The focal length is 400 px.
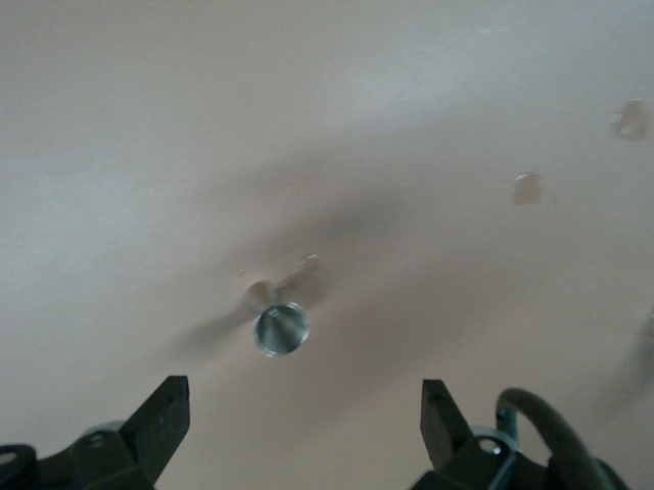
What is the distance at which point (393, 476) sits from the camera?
1.773 ft

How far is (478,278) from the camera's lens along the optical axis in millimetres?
544

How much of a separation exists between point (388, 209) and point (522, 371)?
0.329 m

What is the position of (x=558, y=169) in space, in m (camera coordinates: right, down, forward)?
(0.327, -0.114, 0.563)

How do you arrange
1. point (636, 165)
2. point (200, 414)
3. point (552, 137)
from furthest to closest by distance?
point (636, 165) → point (552, 137) → point (200, 414)

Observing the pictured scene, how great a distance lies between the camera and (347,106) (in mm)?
460

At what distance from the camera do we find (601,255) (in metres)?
0.608

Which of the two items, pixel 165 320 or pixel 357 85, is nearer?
pixel 165 320

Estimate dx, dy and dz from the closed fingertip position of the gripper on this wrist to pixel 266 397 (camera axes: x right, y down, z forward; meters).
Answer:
(-0.066, 0.115, 0.309)

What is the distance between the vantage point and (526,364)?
0.588m

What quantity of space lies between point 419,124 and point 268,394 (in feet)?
1.241

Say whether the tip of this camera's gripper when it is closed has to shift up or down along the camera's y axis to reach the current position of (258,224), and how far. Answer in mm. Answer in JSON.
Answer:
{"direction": "up", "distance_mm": 91}

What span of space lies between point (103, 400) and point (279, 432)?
0.659 ft

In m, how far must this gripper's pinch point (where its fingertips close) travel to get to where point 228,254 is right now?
0.299

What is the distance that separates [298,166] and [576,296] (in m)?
0.471

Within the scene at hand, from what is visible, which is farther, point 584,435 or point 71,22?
point 584,435

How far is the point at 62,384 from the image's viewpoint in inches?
15.95

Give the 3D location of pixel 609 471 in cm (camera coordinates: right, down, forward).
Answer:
(12.8, 10.1, 18.0)

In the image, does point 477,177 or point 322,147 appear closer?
point 322,147

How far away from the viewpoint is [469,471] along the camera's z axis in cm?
9.5

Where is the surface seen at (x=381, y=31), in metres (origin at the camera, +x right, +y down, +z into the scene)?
(0.060, -0.256, 0.461)

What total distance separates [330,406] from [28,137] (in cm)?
43.8

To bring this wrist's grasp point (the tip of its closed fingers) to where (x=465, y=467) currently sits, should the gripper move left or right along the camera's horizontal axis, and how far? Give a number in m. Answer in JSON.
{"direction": "right", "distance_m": 0.044}

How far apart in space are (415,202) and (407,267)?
0.084m

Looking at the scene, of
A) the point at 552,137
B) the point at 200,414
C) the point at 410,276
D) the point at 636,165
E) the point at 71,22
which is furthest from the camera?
the point at 636,165

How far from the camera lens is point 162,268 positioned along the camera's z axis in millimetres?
421

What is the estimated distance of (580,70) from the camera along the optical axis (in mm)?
555
